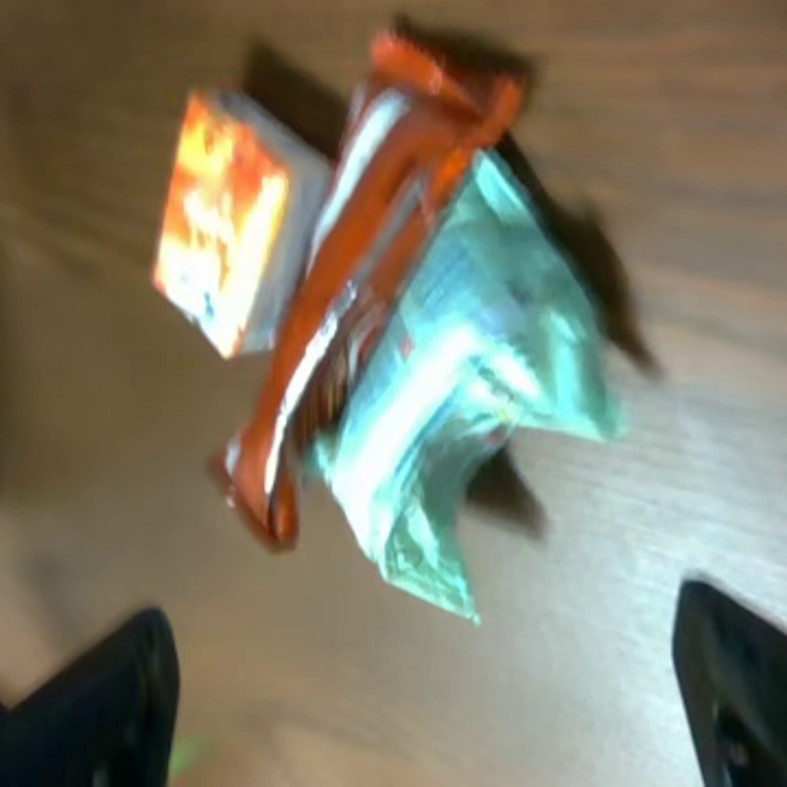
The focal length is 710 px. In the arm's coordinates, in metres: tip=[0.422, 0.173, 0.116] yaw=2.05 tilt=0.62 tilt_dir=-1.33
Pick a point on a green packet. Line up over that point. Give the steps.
Green packet: pixel (482, 370)
Spot straight below the gripper: (667, 413)
Gap right in the image ~ -0.035 m
Gap up in the image ~ 0.015 m
Image right, in the arm's axes = (cos(yaw), sin(yaw)) = (cos(2.05), sin(2.05)) = (-0.461, 0.887)
Image up, in the arm's axes = (-sin(yaw), cos(yaw)) = (-0.887, -0.461)
Move = gap right * image right + gap up * image up = -0.035 * (-0.461, 0.887) + 0.015 * (-0.887, -0.461) = (0.003, -0.038) m
Goal = tip + move = (0.422, 0.173) + (0.003, -0.038) = (0.425, 0.135) m
Length of the move = sqrt(0.003**2 + (-0.038)**2) = 0.038 m
Already lined up (within 0.02 m)? 0.038 >= 0.02, so no
